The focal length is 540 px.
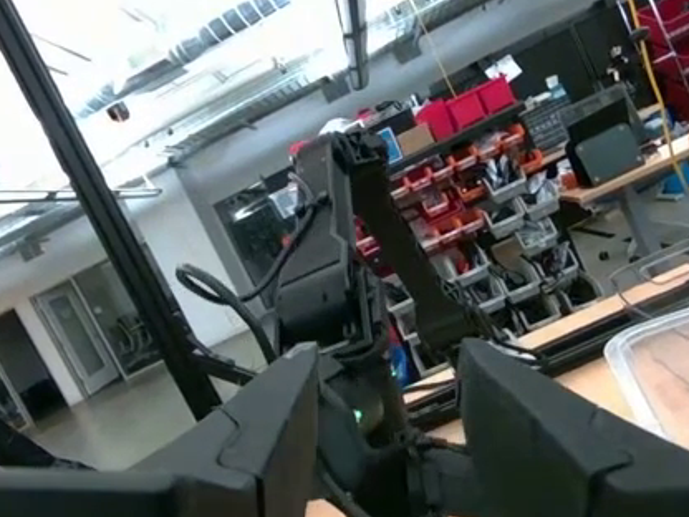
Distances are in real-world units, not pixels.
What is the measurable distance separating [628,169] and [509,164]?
1.566ft

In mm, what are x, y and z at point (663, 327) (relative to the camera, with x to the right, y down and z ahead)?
(243, 53, 410)

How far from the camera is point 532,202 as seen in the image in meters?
2.253

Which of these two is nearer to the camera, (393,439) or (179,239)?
(393,439)

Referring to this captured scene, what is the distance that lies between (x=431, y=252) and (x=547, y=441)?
2314 mm

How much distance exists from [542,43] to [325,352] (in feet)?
15.940

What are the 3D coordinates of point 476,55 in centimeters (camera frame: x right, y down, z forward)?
(115.9, -179.0, 477.6)

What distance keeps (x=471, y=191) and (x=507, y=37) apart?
303.2 centimetres

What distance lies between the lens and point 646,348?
41.3cm

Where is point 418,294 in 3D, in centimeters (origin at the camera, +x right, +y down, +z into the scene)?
(9.2, 4.5, 67.6)

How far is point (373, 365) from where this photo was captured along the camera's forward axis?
355mm

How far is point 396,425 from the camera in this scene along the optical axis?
362mm

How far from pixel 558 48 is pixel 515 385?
5048mm

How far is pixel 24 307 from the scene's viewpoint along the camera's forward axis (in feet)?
16.367

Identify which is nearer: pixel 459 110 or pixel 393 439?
pixel 393 439

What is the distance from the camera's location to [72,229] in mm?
5041

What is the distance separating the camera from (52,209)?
16.210 feet

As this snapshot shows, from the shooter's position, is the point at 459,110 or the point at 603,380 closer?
the point at 603,380

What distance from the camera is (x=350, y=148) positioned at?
1.765 ft

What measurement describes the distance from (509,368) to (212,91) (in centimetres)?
513.0

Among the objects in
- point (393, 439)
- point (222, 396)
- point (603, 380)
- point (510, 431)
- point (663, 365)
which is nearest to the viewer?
point (510, 431)

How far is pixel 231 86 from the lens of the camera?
4.891 meters

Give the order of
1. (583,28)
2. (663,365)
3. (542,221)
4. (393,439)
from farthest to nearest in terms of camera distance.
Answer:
(583,28) → (542,221) → (663,365) → (393,439)
